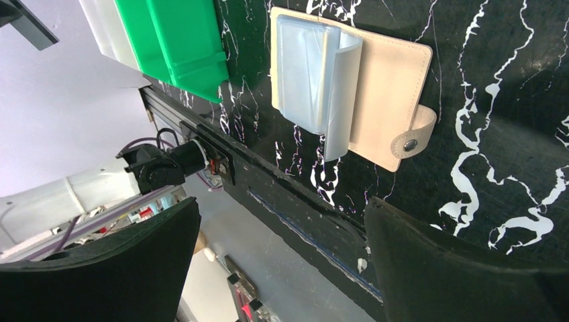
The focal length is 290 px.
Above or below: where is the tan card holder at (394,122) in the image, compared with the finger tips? above
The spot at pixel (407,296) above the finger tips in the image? no
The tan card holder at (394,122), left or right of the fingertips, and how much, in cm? right: 8.8 cm
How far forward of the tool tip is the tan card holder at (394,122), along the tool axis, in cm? 8.7 cm
